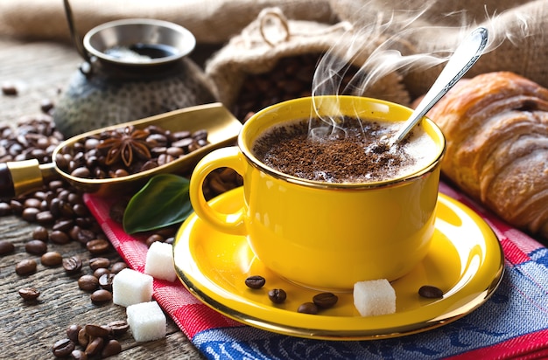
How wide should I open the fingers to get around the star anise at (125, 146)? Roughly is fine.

3 cm.

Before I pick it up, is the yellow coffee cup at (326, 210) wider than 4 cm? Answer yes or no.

Yes.

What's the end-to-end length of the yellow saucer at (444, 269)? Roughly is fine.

14 cm.

